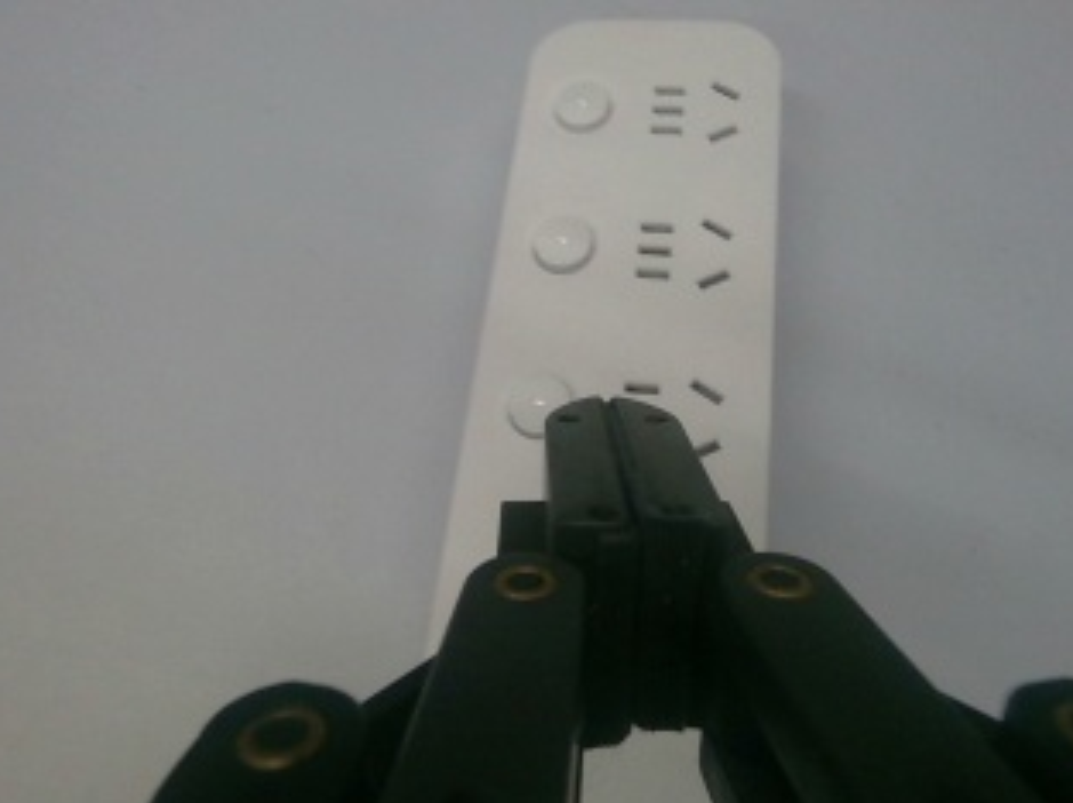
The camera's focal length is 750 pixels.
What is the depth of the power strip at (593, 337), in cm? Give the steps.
True size ≈ 7.0 cm
Endpoints: (486, 319), (770, 367)
Size in pixels = √((770 - 486)² + (367 - 319)²) = 288 px
Distance = focal length · true size / size in pixels = 750 · 7.0 / 288 = 18.2 cm
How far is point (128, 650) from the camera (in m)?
0.195
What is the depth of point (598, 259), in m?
0.191
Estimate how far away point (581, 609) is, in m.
0.067
